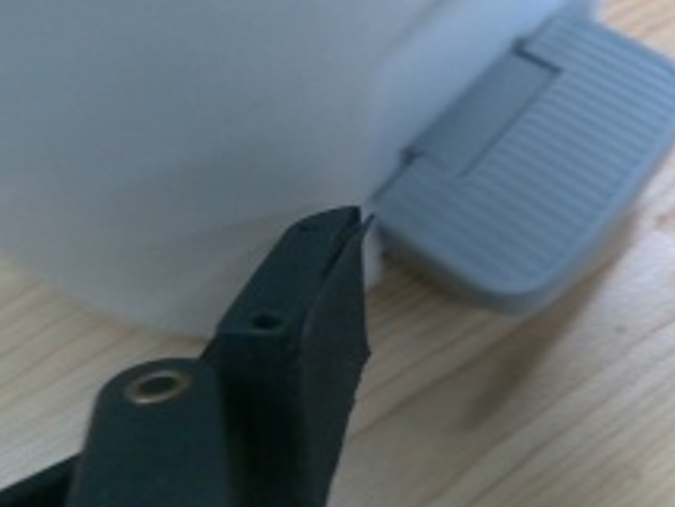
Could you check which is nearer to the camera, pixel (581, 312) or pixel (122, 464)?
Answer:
Of pixel (581, 312) and pixel (122, 464), the shallower in depth is pixel (122, 464).
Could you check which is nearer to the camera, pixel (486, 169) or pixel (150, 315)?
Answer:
Of pixel (486, 169) and pixel (150, 315), the shallower in depth is pixel (486, 169).
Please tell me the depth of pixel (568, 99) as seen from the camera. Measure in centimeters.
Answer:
The range from the camera to pixel (568, 99) is 13.4 centimetres.
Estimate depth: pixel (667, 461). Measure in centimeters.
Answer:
The distance from the camera to pixel (667, 461) is 12.9 centimetres.
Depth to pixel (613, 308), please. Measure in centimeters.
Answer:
From the look of it, pixel (613, 308) is 14.4 centimetres from the camera.
